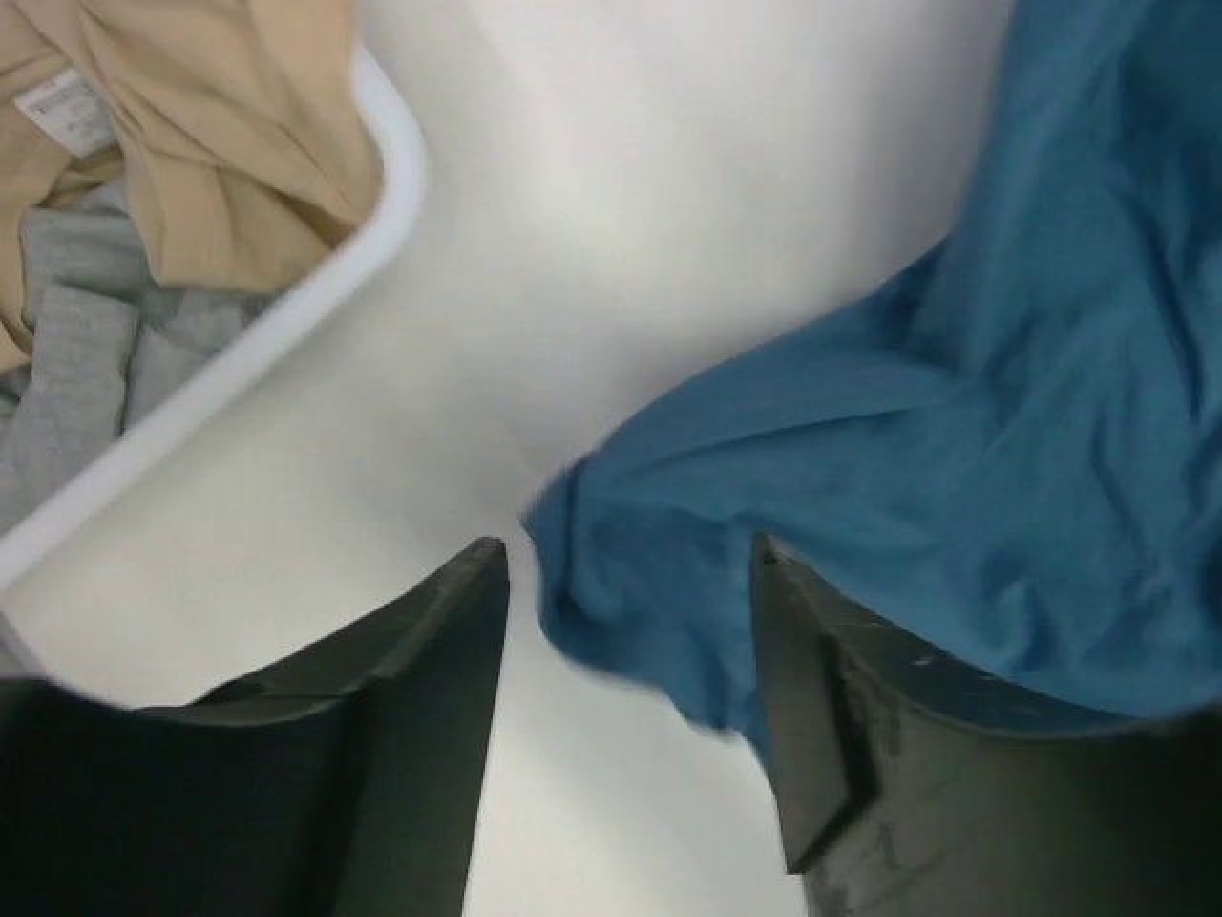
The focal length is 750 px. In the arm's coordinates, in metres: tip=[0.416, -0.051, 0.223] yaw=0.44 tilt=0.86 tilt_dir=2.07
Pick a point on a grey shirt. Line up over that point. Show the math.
Grey shirt: at (96, 365)
Where the gripper would land: (657, 499)
Offset right in the picture ≈ -0.232 m
Offset up in the picture ≈ 0.057 m
Picture right, in the arm's axes = (cos(yaw), sin(yaw)) = (cos(0.44), sin(0.44)) = (0.905, 0.426)
Picture up, in the arm's axes = (-sin(yaw), cos(yaw)) = (-0.426, 0.905)
Move = offset right * picture right + offset up * picture up = -0.232 * (0.905, 0.426) + 0.057 * (-0.426, 0.905) = (-0.234, -0.047) m
New position = tip + move = (0.416, -0.051) + (-0.234, -0.047) = (0.182, -0.098) m
Length of the move = sqrt((-0.234)^2 + (-0.047)^2) = 0.239 m
Already lined up (within 0.02 m)? 0.239 >= 0.02, so no
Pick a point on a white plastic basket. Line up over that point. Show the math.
White plastic basket: at (251, 344)
Where the gripper would land: (657, 499)
Offset right in the picture ≈ -0.129 m
Offset up in the picture ≈ 0.056 m
Picture right, in the arm's axes = (cos(yaw), sin(yaw)) = (cos(0.44), sin(0.44)) = (0.905, 0.426)
Picture up, in the arm's axes = (-sin(yaw), cos(yaw)) = (-0.426, 0.905)
Move = offset right * picture right + offset up * picture up = -0.129 * (0.905, 0.426) + 0.056 * (-0.426, 0.905) = (-0.141, -0.004) m
New position = tip + move = (0.416, -0.051) + (-0.141, -0.004) = (0.275, -0.055) m
Length of the move = sqrt((-0.141)^2 + (-0.004)^2) = 0.141 m
Already lined up (within 0.02 m)? 0.141 >= 0.02, so no
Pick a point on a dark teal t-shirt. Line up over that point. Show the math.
Dark teal t-shirt: at (993, 440)
Where the gripper would land: (657, 499)
Offset right in the picture ≈ 0.148 m
Offset up in the picture ≈ 0.026 m
Picture right, in the arm's axes = (cos(yaw), sin(yaw)) = (cos(0.44), sin(0.44)) = (0.905, 0.426)
Picture up, in the arm's axes = (-sin(yaw), cos(yaw)) = (-0.426, 0.905)
Move = offset right * picture right + offset up * picture up = 0.148 * (0.905, 0.426) + 0.026 * (-0.426, 0.905) = (0.123, 0.087) m
New position = tip + move = (0.416, -0.051) + (0.123, 0.087) = (0.539, 0.036) m
Length of the move = sqrt(0.123^2 + 0.087^2) = 0.151 m
Already lined up (within 0.02 m)? 0.151 >= 0.02, so no
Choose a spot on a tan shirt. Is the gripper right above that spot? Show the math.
Tan shirt: at (193, 115)
Where the gripper would land: (657, 499)
Offset right in the picture ≈ -0.169 m
Offset up in the picture ≈ 0.146 m
Picture right, in the arm's axes = (cos(yaw), sin(yaw)) = (cos(0.44), sin(0.44)) = (0.905, 0.426)
Picture up, in the arm's axes = (-sin(yaw), cos(yaw)) = (-0.426, 0.905)
Move = offset right * picture right + offset up * picture up = -0.169 * (0.905, 0.426) + 0.146 * (-0.426, 0.905) = (-0.215, 0.060) m
New position = tip + move = (0.416, -0.051) + (-0.215, 0.060) = (0.201, 0.009) m
Length of the move = sqrt((-0.215)^2 + 0.060^2) = 0.223 m
Lined up (within 0.02 m)? 0.223 >= 0.02, so no
